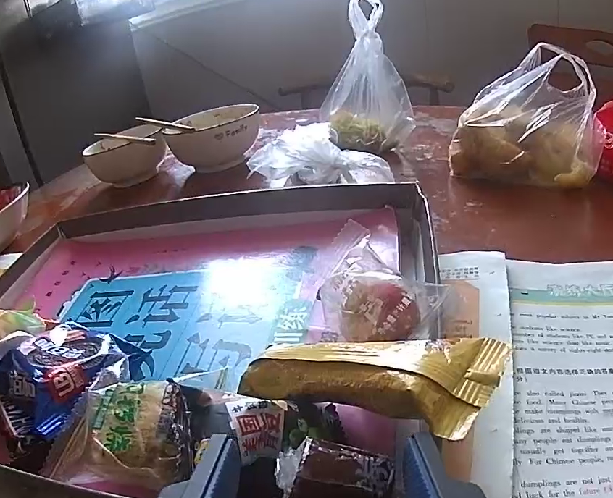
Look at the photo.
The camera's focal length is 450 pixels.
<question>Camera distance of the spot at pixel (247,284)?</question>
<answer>26.5 cm or so.</answer>
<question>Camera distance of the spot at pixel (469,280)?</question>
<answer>24.9 cm or so.</answer>
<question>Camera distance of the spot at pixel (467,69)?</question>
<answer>115.8 cm or so.</answer>
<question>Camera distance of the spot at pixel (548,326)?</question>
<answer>21.1 cm or so.</answer>
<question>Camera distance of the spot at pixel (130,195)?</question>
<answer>49.8 cm or so.</answer>
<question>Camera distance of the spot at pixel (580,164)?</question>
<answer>33.5 cm or so.</answer>
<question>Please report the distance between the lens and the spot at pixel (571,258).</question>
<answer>I'd estimate 26.3 cm.</answer>
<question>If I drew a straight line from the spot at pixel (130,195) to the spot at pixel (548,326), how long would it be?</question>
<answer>Just about 45.5 cm.</answer>
